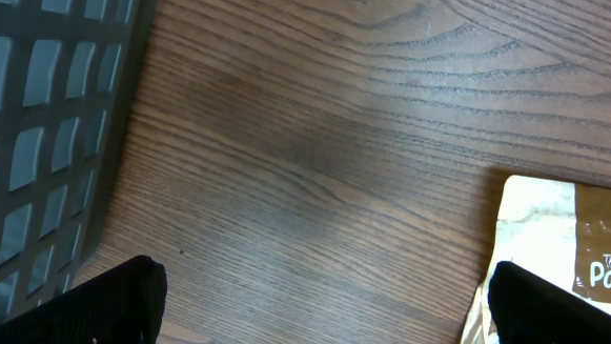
1. To put the grey basket at pixel (68,12) dead centre, is aiming the camera a bit more to the left the correct fix?
yes
2. With the camera held level facing south, which way from centre lies the snack bag at pixel (578,231), east or west?
west
